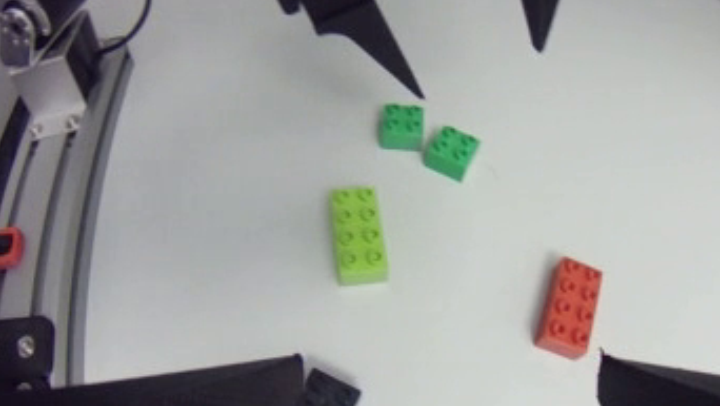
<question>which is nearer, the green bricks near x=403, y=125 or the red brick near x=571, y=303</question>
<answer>The red brick.</answer>
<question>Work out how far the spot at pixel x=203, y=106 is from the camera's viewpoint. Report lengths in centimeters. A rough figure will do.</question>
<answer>40 cm.</answer>
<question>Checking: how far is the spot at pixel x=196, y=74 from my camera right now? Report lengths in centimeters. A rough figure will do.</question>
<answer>42 cm.</answer>
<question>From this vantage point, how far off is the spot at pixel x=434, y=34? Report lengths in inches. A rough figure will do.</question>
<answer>18 in.</answer>
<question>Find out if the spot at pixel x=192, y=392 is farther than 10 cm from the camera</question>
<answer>No.</answer>
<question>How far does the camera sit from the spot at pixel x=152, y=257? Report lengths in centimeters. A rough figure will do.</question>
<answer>32 cm.</answer>
